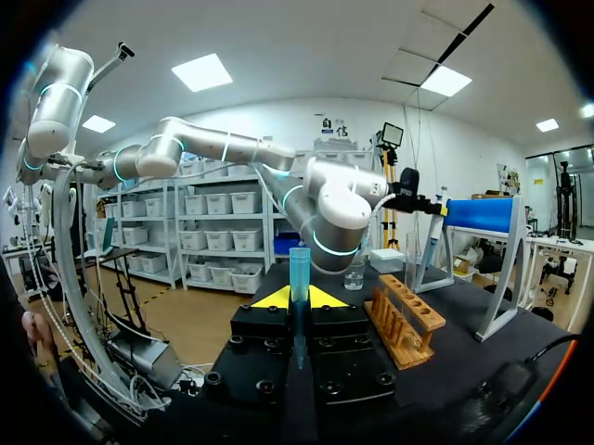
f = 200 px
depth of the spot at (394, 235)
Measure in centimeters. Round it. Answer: About 210 centimeters.
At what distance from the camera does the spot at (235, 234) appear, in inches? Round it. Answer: About 81 inches.
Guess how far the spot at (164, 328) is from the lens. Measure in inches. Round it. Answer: About 48 inches.
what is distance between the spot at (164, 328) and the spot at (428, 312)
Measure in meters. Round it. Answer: About 1.92 meters.
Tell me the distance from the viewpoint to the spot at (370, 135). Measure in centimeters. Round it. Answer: About 247 centimeters.
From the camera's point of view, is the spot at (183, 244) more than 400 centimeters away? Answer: No.
